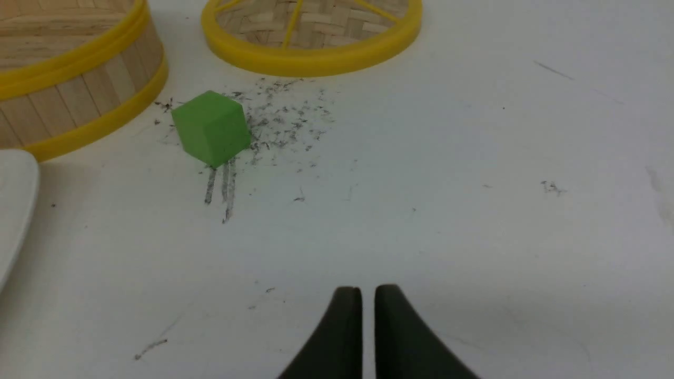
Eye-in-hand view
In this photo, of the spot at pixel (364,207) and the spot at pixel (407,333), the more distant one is the spot at pixel (364,207).
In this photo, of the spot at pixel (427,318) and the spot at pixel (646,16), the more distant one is the spot at pixel (646,16).
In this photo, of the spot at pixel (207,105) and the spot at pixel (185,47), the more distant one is the spot at pixel (185,47).
